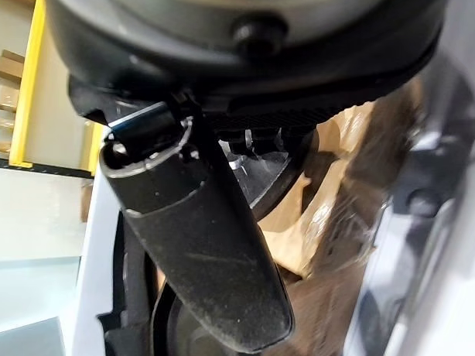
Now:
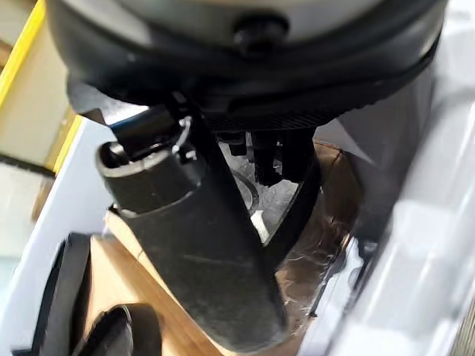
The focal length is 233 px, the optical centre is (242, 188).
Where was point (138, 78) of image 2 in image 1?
on the gripper
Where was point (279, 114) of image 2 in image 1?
on the gripper
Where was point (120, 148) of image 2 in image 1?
on the gripper
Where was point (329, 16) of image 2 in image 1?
on the gripper
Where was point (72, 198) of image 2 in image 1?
hidden
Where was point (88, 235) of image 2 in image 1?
hidden
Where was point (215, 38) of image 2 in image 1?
on the gripper
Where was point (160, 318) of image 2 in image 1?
hidden
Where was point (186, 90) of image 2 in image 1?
on the gripper
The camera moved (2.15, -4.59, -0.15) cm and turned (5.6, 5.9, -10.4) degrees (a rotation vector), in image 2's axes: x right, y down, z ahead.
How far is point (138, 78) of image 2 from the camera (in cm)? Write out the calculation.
Match in image 1: it moves with the camera, so can't triangulate
Depth by eye ≈ 5.0 cm
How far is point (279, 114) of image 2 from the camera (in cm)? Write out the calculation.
Match in image 1: it moves with the camera, so can't triangulate
Depth by eye ≈ 6.3 cm
